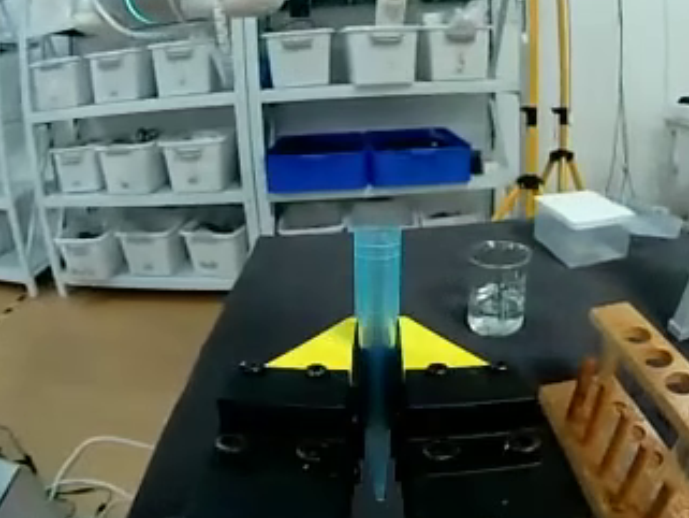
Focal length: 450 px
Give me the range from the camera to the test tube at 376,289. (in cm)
12 cm
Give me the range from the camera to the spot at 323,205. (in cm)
216 cm
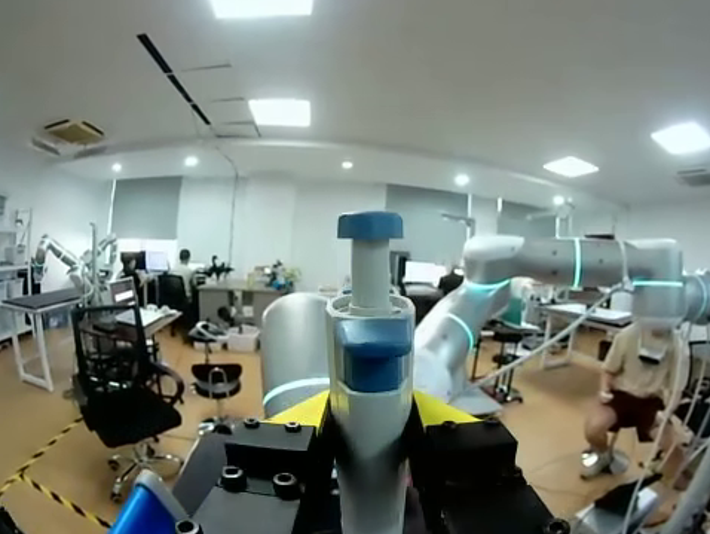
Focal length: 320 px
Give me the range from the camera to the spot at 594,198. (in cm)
438 cm
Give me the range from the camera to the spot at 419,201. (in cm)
559 cm
